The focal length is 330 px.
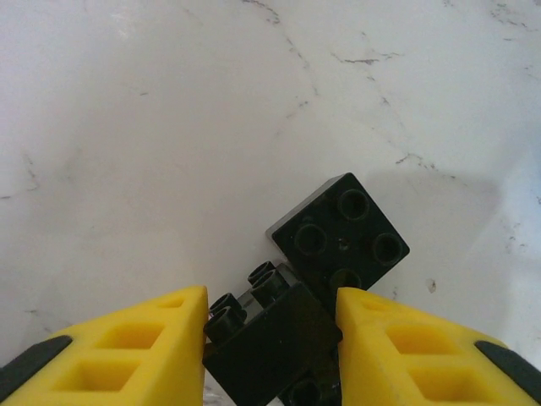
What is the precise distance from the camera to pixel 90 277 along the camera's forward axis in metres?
0.109

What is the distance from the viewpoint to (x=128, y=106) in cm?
11.3

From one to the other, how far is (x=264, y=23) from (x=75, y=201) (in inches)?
3.56

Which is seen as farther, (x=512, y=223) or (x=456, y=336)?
(x=512, y=223)

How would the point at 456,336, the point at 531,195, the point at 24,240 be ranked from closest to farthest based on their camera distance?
the point at 456,336, the point at 24,240, the point at 531,195

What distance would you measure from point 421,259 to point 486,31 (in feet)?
0.305

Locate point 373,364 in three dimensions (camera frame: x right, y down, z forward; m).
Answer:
(0.019, 0.030, 0.060)

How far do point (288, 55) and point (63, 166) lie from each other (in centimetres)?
8.7

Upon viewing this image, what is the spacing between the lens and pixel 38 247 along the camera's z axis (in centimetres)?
10.8

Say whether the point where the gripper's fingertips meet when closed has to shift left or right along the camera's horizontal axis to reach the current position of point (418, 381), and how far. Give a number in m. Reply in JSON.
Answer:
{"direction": "right", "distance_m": 0.025}

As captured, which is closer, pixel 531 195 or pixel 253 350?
pixel 253 350

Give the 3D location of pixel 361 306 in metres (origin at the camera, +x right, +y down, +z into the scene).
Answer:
(0.022, 0.025, 0.079)

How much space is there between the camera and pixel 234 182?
11.6cm

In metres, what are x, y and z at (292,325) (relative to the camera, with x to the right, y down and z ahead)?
(0.006, 0.031, 0.083)

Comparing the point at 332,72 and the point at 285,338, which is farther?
the point at 332,72

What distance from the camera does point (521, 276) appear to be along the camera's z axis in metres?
0.126

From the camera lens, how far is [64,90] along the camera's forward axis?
0.110m

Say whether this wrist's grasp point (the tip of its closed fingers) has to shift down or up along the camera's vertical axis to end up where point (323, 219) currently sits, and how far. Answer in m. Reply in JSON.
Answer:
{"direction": "up", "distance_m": 0.024}

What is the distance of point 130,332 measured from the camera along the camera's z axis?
0.072 meters

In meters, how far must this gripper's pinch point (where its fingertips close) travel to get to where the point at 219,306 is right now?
0.016

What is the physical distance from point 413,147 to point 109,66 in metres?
0.113

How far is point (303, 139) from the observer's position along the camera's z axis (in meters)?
0.119

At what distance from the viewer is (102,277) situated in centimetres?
10.9

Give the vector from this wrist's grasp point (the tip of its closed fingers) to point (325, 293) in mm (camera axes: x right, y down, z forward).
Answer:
(15, -3, 1)

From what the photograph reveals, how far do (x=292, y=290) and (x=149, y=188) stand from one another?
0.200ft

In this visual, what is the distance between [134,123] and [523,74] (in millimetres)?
150

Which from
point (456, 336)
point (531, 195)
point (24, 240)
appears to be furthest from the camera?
point (531, 195)
